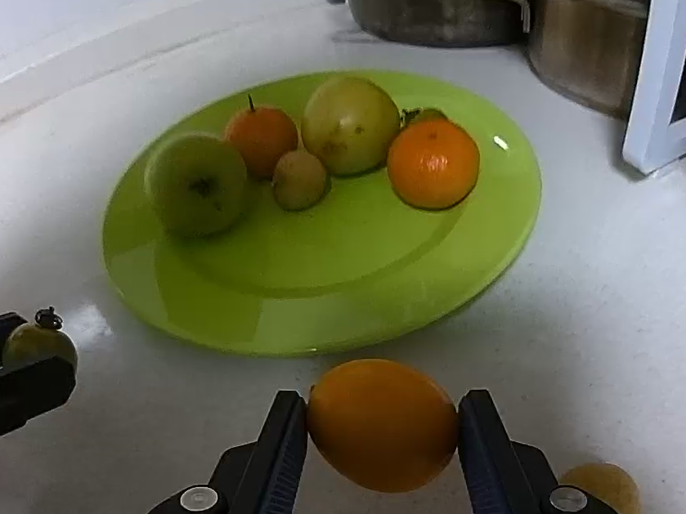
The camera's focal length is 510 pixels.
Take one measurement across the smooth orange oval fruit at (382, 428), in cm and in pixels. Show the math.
Physical size ≈ 3.2 cm
Opposite edges: (380, 492), (385, 358)
Size in the image = √((385 - 380)² + (492 - 358)²) = 134 px
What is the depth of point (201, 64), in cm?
41.1
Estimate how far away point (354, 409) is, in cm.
11.2
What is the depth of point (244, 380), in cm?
18.6
